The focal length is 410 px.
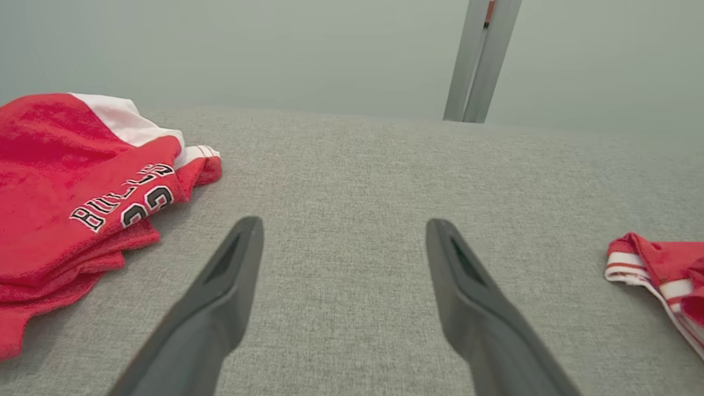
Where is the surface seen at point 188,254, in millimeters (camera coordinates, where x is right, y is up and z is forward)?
(-95, -33, 229)

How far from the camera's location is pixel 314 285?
0.219m

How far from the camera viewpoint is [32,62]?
0.674 meters

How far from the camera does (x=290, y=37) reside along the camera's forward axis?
65.9 centimetres

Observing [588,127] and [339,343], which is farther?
[588,127]

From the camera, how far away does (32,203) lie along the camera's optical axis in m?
0.252

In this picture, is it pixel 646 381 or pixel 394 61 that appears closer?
pixel 646 381

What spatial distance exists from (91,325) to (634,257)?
303 mm

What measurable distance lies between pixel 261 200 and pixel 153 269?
0.085 m

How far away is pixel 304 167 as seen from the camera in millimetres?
316

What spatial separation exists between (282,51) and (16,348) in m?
0.601

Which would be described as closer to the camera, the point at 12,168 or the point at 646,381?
the point at 646,381

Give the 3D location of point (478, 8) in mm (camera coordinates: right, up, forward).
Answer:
(194, 293, 639)

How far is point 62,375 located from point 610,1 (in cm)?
79.3

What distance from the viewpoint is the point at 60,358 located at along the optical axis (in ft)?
0.569

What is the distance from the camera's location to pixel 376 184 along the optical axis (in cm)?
30.3

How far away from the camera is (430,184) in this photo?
30.9cm
